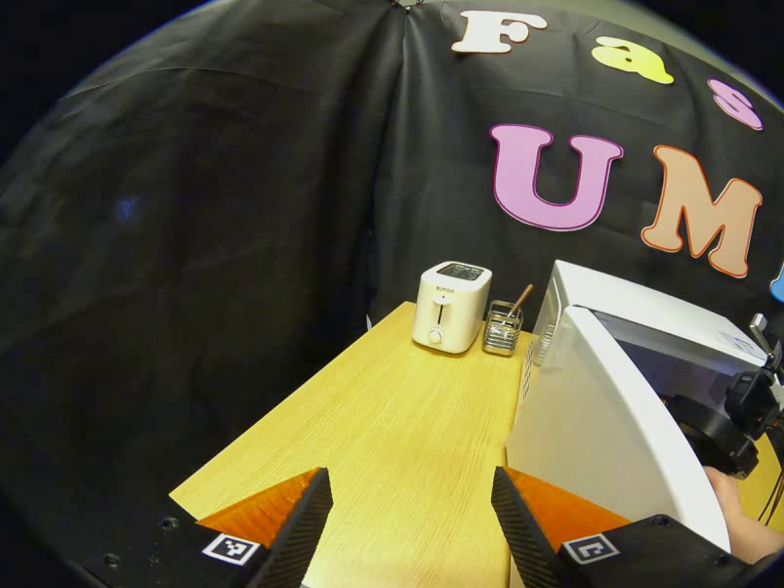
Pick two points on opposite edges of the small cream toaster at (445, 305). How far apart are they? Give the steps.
Real size ~ 13.6 cm
Edges: (416, 300), (482, 313)
Size in pixels = sqrt((482 - 416)**2 + (313 - 300)**2) = 67 px
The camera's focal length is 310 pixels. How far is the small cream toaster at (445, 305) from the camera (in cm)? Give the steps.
Distance = focal length * real size / size in pixels = 310 * 13.6 / 67 = 62.9 cm
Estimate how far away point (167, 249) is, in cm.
33.2
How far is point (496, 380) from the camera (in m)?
0.57
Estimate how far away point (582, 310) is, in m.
0.29
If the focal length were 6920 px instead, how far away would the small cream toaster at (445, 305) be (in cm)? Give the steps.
Distance = focal length * real size / size in pixels = 6920 * 13.6 / 67 = 1404.7 cm
